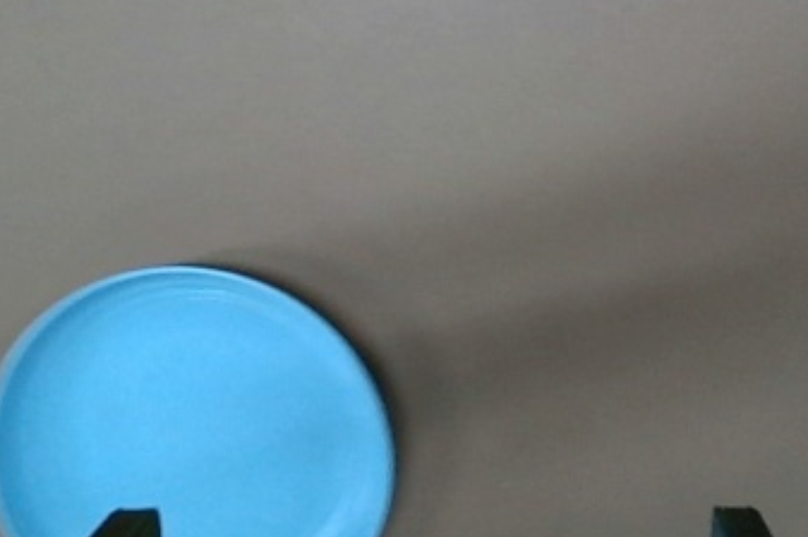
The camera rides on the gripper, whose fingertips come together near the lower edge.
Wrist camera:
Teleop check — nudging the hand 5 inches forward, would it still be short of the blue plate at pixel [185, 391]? Yes
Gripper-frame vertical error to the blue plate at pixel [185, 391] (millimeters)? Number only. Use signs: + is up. -73
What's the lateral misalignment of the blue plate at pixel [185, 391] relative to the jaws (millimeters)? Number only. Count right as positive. -148
